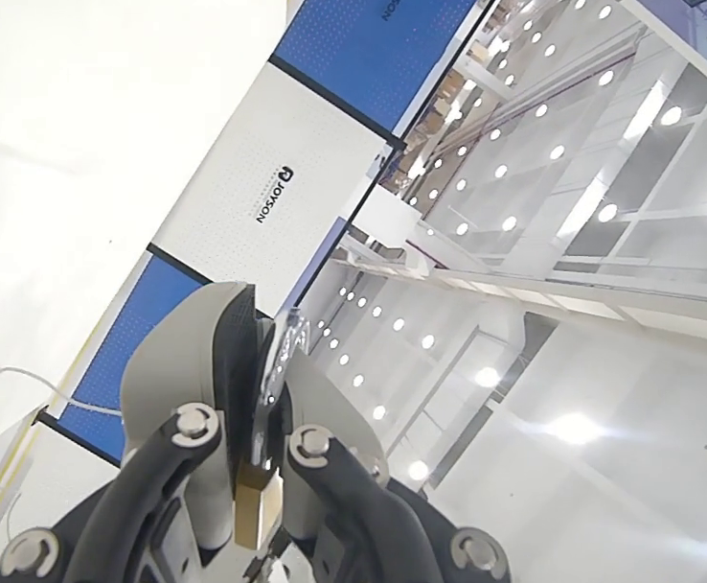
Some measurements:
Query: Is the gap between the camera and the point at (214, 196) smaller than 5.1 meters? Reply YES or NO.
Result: YES
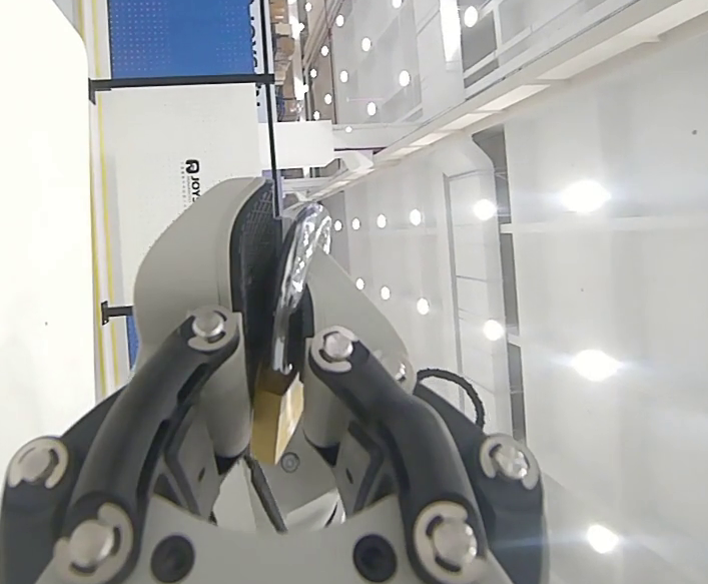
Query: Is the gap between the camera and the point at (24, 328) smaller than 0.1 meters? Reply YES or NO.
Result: NO
